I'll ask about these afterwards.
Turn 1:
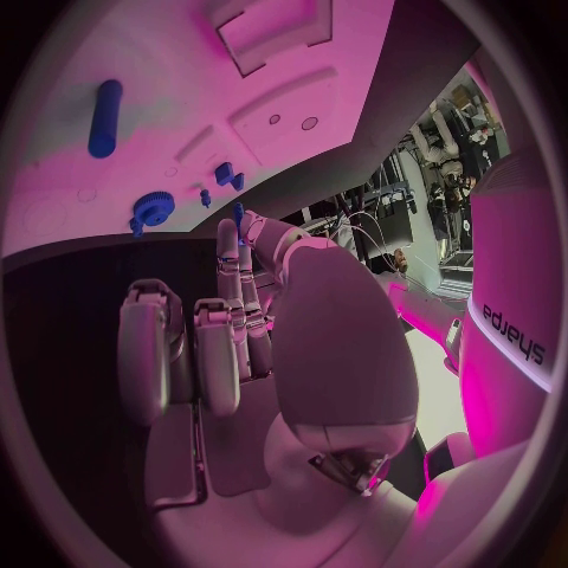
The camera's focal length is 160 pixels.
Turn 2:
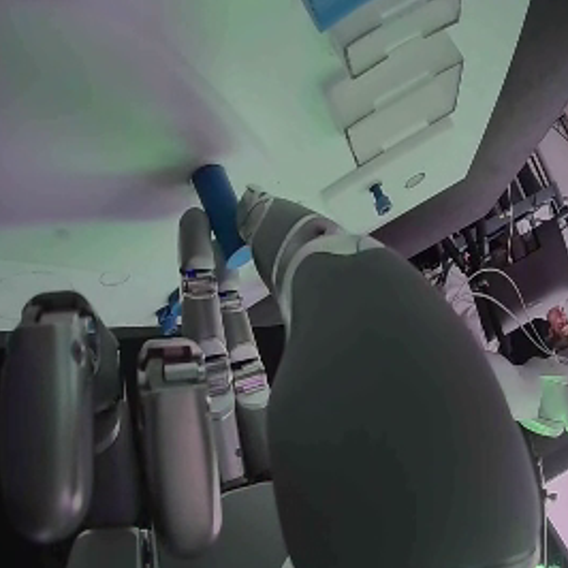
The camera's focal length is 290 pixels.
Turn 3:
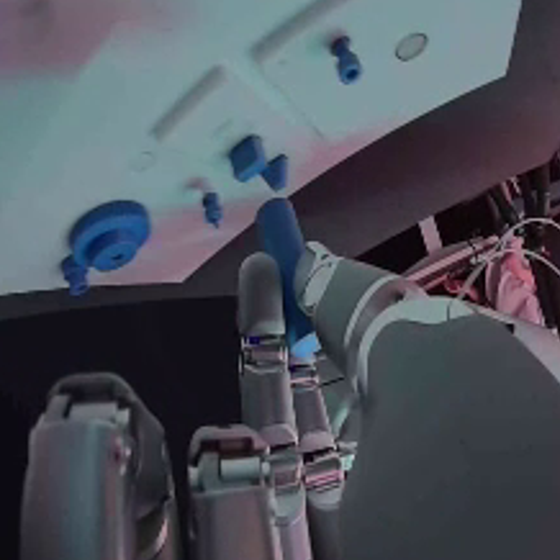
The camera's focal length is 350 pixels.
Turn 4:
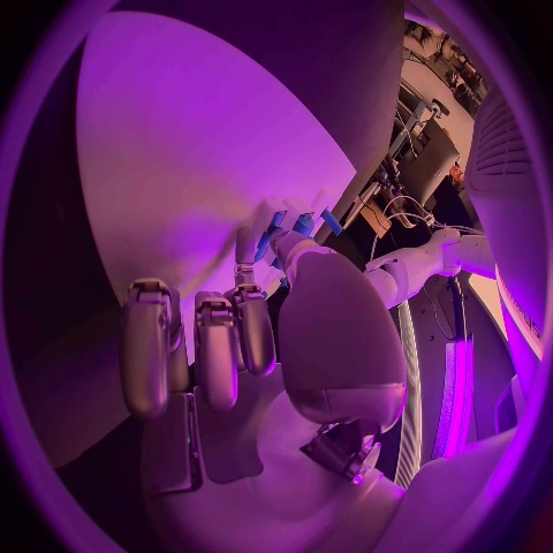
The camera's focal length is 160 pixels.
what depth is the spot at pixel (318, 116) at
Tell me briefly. Approximately 0.090 metres.
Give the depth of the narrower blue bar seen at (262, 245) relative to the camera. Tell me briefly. Looks like 0.138 metres.
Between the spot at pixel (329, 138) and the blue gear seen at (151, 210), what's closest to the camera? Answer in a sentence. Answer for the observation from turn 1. The blue gear seen at (151, 210) sits closer.
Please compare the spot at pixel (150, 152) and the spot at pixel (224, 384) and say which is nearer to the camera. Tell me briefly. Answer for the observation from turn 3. Going with the spot at pixel (150, 152).
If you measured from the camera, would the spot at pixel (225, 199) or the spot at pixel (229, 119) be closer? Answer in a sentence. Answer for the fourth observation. The nearer one is the spot at pixel (229, 119).
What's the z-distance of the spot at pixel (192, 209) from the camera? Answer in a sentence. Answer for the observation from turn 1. The camera is 0.258 metres from the spot at pixel (192, 209).
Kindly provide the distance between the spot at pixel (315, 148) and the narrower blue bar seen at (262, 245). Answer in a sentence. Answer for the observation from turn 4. I get 0.085 metres.
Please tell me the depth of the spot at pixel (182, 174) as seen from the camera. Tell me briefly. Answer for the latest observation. About 0.055 metres.
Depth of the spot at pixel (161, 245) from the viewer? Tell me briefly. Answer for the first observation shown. 0.329 metres from the camera.
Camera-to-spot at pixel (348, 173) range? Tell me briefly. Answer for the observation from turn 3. Around 0.370 metres.
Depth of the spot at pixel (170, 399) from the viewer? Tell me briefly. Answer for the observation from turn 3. Roughly 0.470 metres.
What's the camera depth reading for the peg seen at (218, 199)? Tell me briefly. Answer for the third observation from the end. 0.135 metres or so.
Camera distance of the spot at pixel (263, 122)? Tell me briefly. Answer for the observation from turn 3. Maybe 0.231 metres.
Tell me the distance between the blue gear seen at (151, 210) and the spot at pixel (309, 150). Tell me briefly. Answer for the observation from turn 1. About 0.252 metres.
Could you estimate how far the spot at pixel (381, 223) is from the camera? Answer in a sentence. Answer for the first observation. Its depth is about 1.250 metres.
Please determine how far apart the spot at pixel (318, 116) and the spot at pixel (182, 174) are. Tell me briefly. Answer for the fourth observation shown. Best guess: 0.102 metres.
